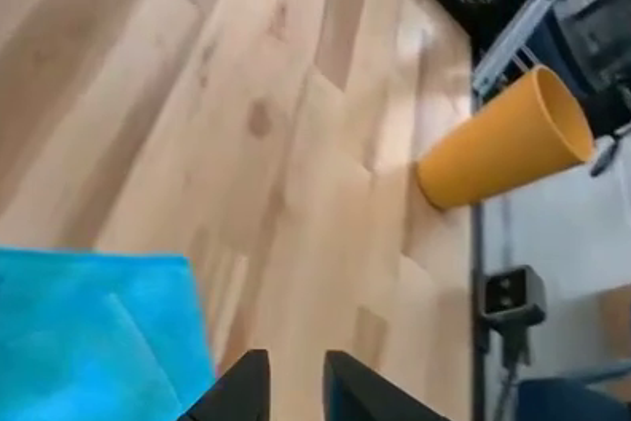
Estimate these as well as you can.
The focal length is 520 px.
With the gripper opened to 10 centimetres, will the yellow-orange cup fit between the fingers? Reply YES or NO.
YES
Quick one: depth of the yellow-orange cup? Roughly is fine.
approximately 40 centimetres
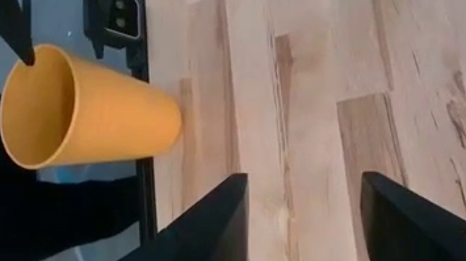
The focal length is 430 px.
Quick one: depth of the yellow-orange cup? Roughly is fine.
approximately 28 centimetres
